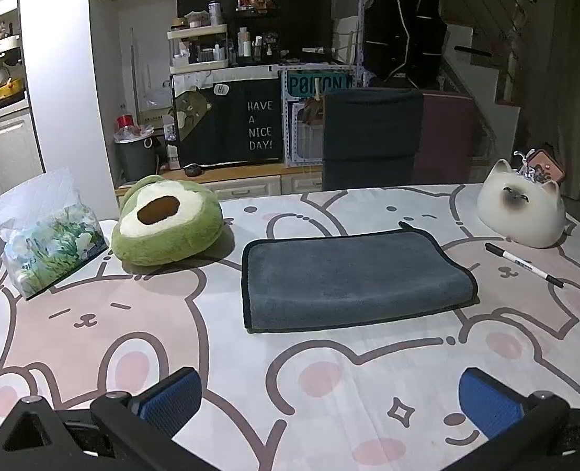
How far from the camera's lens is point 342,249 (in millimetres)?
593

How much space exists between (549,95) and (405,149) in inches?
84.94

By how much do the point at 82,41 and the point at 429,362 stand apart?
2.213 meters

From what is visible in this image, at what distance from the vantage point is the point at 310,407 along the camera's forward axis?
36.1cm

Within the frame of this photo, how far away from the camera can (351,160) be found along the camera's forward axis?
4.678ft

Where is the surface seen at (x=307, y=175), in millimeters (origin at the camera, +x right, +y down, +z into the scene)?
(103, -364, 2348)

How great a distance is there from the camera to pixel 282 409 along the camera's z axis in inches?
14.24

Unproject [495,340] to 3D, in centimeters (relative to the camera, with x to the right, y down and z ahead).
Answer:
(25.2, 12.5, 42.3)

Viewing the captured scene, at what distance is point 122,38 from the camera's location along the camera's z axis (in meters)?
2.137

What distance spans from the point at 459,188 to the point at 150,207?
2.088 ft

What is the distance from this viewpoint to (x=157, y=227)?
1.775 feet

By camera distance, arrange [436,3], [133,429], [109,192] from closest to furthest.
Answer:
[133,429], [436,3], [109,192]

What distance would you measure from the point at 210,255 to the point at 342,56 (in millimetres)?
2049

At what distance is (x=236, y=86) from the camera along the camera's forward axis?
2.115m

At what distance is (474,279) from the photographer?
1.551ft

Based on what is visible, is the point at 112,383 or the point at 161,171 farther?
the point at 161,171

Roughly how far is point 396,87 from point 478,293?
1.887 m

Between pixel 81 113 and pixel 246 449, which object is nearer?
pixel 246 449

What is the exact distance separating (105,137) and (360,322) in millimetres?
2078

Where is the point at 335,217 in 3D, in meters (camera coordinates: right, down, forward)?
(0.081, -0.033, 0.702)

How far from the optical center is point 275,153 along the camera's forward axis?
2.344 meters

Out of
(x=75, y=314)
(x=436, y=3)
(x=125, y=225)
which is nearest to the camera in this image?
(x=75, y=314)

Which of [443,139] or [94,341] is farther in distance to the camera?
[443,139]
